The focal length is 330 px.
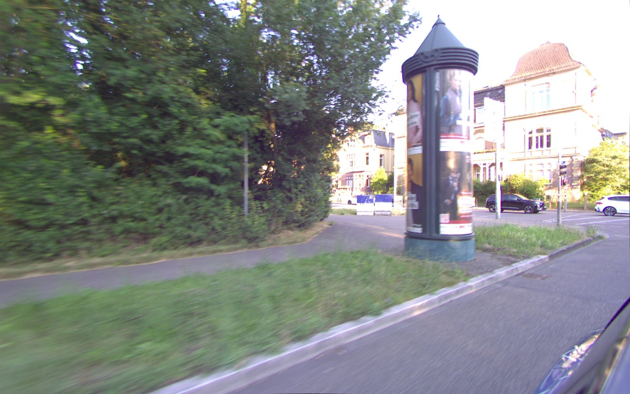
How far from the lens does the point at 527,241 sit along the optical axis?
8123 mm

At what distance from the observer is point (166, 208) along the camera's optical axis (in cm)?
769

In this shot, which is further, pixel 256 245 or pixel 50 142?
pixel 256 245

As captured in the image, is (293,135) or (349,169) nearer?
(293,135)

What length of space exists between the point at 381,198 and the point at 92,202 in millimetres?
17513

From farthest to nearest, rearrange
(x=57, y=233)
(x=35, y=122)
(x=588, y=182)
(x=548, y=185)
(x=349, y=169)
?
(x=349, y=169)
(x=548, y=185)
(x=588, y=182)
(x=35, y=122)
(x=57, y=233)

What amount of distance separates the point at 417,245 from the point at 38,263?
745 cm

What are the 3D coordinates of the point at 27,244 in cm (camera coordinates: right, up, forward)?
(-541, -94, 621)

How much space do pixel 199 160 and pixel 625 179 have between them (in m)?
48.7

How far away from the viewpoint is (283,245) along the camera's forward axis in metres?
8.67

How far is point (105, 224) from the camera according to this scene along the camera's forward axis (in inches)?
276

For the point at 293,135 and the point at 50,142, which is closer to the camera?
the point at 50,142

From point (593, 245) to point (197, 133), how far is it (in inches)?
461

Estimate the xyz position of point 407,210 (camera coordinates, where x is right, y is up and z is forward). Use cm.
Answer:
(228, -40, 768)

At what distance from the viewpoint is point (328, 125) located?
11.8 m

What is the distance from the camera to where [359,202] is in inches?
864

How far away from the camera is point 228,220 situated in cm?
869

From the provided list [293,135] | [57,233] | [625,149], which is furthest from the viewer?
[625,149]

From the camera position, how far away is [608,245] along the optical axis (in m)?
9.55

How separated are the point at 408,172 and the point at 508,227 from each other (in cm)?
627

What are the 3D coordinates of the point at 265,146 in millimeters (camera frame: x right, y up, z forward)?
(-1936, 1907, 13986)

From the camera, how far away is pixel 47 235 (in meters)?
6.21

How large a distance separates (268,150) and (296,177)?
69.1 inches
